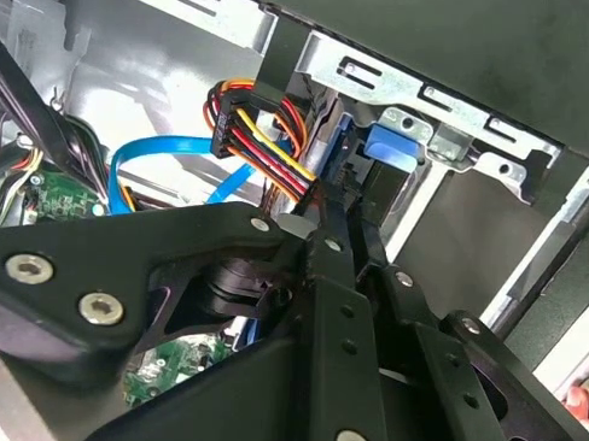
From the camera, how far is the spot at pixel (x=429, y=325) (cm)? 10.6 centimetres
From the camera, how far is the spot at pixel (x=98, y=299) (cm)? 7.0 centimetres
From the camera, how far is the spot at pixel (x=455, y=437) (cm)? 7.1 centimetres
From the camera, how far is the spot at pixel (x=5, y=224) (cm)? 33.5 centimetres
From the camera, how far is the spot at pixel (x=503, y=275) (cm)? 16.7 centimetres
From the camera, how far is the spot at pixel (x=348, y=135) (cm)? 16.3 centimetres
